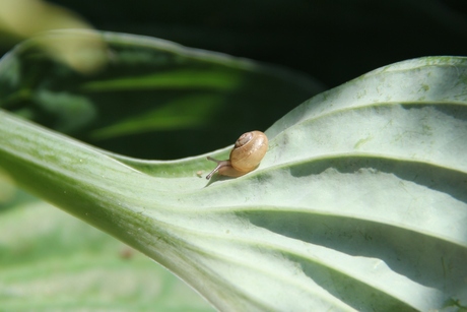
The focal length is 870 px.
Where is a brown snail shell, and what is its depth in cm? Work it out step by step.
Location: (243, 156)
Endpoints: (206, 178), (266, 136)
Span in the image = √((266 - 206)² + (178 - 136)²) = 73 px
Physical span ≈ 1.5 cm
Depth = focal length × physical span / span in the image = 870 × 1.5 / 73 = 17.9 cm
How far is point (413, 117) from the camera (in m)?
0.170
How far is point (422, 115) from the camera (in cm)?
16.9
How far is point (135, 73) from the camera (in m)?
0.237
